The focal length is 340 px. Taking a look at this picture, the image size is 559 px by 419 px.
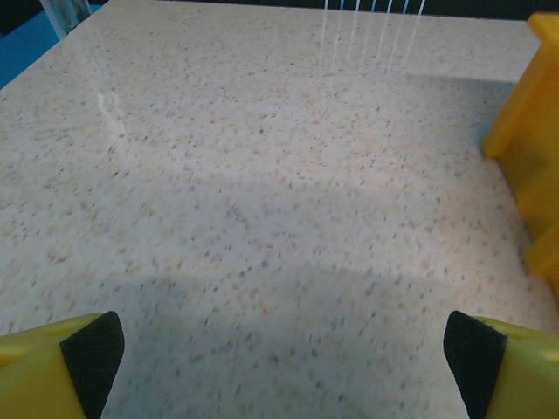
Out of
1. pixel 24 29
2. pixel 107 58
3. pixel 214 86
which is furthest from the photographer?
pixel 24 29

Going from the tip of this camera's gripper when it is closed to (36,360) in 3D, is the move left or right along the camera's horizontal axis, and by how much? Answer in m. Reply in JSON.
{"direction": "left", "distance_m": 0.048}

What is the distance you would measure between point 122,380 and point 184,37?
1.070 ft

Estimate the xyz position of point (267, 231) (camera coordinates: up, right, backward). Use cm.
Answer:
(-1.2, -0.6, -18.8)

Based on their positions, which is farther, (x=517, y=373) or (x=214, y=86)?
(x=214, y=86)

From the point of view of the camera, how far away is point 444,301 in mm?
162

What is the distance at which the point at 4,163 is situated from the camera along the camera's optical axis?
0.221 metres

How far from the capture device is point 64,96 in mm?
273

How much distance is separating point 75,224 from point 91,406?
0.135 meters

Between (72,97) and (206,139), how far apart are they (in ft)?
0.422

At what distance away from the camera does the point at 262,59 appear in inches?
12.49

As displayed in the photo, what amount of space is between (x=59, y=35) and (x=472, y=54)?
472 mm

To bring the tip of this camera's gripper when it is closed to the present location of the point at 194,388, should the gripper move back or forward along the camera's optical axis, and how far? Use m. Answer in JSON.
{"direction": "forward", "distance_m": 0.043}

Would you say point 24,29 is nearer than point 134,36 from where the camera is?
No

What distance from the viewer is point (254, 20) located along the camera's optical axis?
14.90 inches

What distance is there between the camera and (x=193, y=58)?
1.039 ft

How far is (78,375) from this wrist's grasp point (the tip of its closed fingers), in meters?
0.050

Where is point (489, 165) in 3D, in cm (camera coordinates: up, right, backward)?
(2.9, 14.1, -22.6)

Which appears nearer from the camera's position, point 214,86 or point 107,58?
point 214,86

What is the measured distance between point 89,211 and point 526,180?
0.256 metres

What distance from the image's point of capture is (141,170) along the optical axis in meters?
0.218

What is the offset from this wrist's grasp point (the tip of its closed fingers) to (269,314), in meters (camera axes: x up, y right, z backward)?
(-0.015, -0.006, -0.064)

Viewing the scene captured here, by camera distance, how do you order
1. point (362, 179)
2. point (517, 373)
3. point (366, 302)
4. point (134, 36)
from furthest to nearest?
1. point (134, 36)
2. point (362, 179)
3. point (366, 302)
4. point (517, 373)

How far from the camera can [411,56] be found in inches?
12.86

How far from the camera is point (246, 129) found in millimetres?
247

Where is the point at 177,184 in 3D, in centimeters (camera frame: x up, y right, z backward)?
(1.5, -6.3, -21.0)
